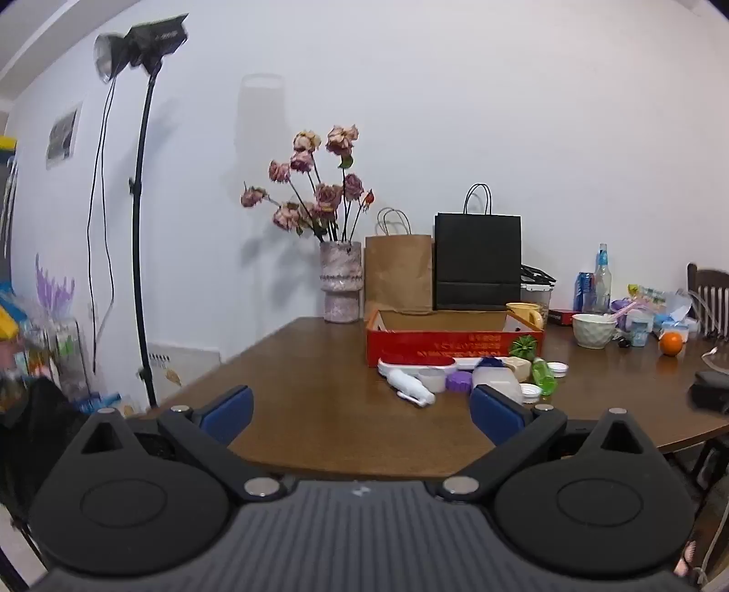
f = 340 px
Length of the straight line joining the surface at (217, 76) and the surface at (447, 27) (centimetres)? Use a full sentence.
Between the surface at (217, 76) and the surface at (447, 27), the distance is 91.9 cm.
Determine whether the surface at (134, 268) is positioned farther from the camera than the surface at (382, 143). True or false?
false
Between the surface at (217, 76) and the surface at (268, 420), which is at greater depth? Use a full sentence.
Comparing the surface at (268, 420) and the surface at (217, 76), the more distant object is the surface at (217, 76).
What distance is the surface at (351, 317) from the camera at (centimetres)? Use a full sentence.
The z-distance from the camera to the surface at (351, 317) is 103.0 cm.
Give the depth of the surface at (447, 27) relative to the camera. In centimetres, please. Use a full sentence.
In this image, the depth of the surface at (447, 27) is roughly 91.3 cm.
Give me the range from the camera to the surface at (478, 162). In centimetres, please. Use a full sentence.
The depth of the surface at (478, 162) is 99.0 cm.
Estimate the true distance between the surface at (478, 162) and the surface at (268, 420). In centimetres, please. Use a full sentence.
The estimated distance from the surface at (268, 420) to the surface at (478, 162) is 97.6 cm.
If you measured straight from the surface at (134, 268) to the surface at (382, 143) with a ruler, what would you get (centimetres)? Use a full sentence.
The real-world distance between the surface at (134, 268) and the surface at (382, 143) is approximately 87.8 cm.
